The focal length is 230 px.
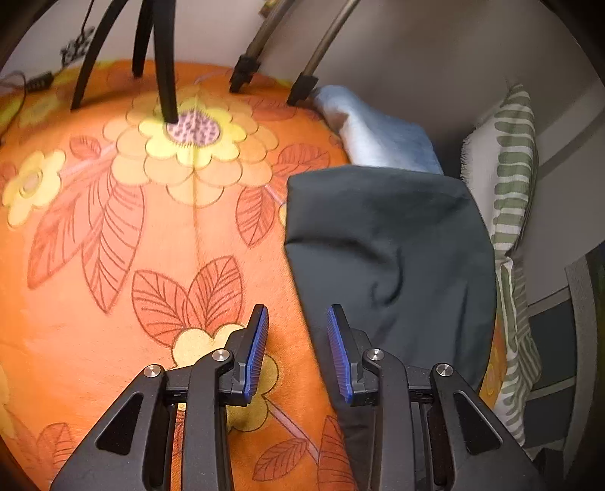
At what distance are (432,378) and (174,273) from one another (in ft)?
0.42

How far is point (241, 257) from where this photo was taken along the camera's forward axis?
139 mm

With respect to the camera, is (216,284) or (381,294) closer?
(216,284)

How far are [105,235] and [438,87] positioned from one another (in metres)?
0.59

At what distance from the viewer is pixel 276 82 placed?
0.28 m

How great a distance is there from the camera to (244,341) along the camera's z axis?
8.6cm

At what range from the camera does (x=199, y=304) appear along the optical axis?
0.373ft

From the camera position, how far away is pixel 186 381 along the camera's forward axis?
66mm

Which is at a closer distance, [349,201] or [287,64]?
[349,201]

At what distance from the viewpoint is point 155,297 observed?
0.10 metres

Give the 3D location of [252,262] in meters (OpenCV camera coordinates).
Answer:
(-0.029, 0.009, 0.141)

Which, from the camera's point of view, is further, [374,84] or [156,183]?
[374,84]

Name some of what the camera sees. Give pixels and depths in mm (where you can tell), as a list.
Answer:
- dark grey pants [389, 246]: 154 mm
- green striped pillow [511, 189]
- orange flowered blanket [151, 234]: 116 mm
- folded light blue cloth [378, 135]: 257 mm

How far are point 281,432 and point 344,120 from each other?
0.29 meters

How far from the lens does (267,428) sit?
0.10 meters

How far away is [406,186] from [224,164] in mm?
140

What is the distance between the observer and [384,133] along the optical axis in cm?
28.2

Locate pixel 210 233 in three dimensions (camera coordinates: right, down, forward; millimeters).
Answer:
(-55, -9, 135)
